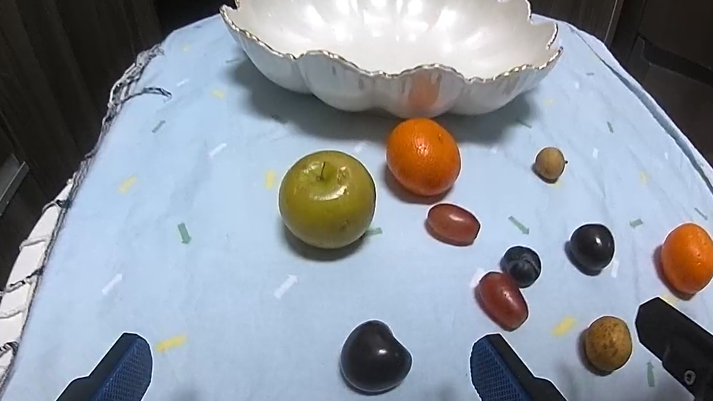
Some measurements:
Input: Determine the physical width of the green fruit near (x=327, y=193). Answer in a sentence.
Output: The breadth of the green fruit near (x=327, y=193) is about 1.8 inches.
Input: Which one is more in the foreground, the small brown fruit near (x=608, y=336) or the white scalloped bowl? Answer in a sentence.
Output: For the small brown fruit near (x=608, y=336) versus the white scalloped bowl, closer to the camera is the small brown fruit.
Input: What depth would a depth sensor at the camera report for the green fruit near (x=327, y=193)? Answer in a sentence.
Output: Seen from the camera, the green fruit near (x=327, y=193) lies at a depth of 6.8 inches.
